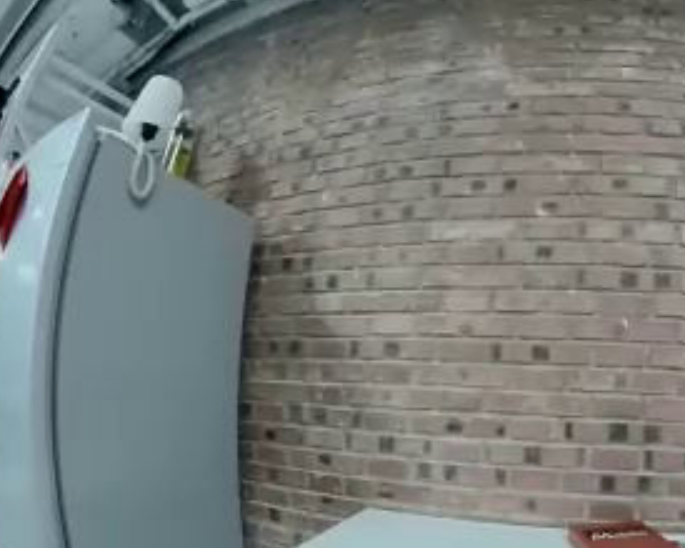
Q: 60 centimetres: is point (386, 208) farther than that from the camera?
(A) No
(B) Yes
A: (B)
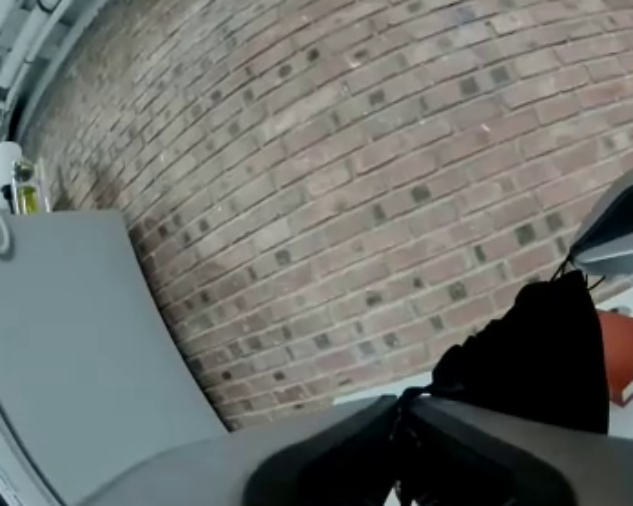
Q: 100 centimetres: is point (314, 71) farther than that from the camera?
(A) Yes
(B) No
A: (B)
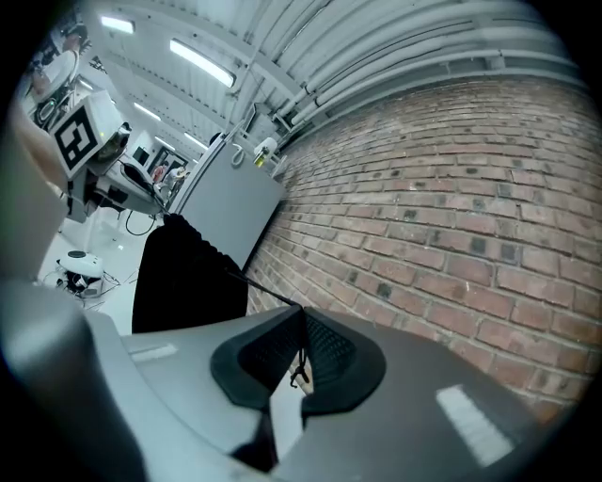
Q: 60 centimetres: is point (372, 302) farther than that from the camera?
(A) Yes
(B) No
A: (B)
